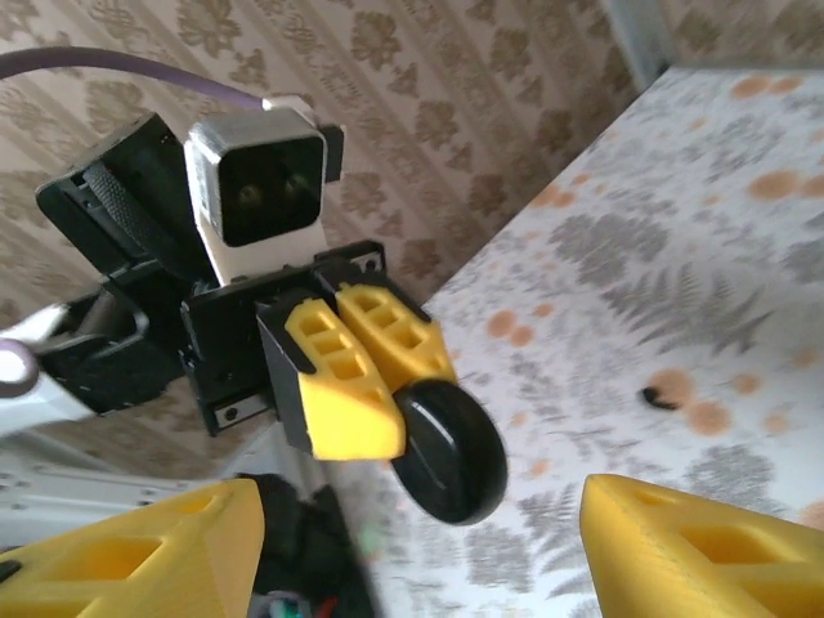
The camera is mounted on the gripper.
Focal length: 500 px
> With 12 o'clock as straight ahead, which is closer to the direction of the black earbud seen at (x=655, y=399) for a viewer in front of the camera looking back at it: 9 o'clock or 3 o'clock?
9 o'clock
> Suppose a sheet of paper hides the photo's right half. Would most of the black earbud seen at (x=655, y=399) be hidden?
yes
